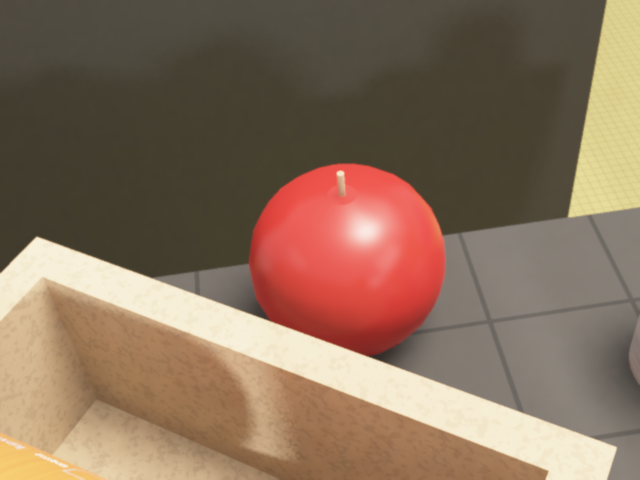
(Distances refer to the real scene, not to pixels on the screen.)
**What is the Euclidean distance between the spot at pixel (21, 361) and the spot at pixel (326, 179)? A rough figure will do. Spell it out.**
Twelve centimetres

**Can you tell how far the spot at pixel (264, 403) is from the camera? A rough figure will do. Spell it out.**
Twenty-eight centimetres

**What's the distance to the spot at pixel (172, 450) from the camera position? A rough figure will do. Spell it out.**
Thirty-three centimetres

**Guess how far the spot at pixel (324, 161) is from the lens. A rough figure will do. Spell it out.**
Seventy-six centimetres

